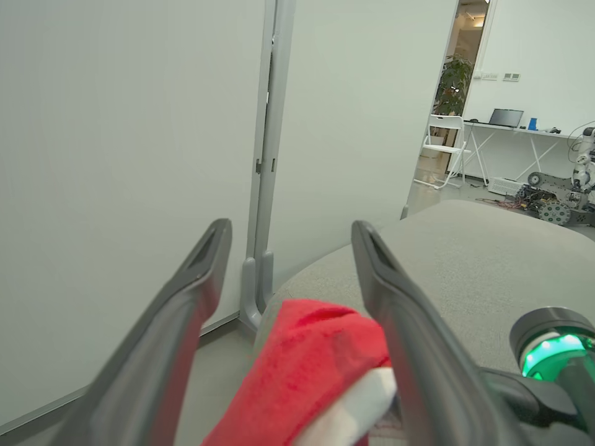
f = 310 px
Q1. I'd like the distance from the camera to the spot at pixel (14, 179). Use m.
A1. 0.374 m.

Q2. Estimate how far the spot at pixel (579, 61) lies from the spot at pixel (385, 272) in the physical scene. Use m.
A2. 4.434 m.

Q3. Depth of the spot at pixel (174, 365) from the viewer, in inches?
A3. 2.5 in.

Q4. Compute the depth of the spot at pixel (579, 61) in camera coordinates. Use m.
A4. 3.021 m.

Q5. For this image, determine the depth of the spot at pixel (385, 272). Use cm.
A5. 8.4 cm.

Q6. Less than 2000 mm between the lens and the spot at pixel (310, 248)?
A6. Yes.

